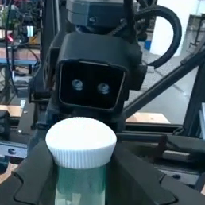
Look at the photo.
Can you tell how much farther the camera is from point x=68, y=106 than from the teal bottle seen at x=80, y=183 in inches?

about 4.2 inches

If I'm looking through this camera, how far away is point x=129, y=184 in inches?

about 3.1 inches

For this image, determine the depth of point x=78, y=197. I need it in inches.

about 3.7 inches

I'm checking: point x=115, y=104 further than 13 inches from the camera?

no

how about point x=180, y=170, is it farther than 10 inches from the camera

no

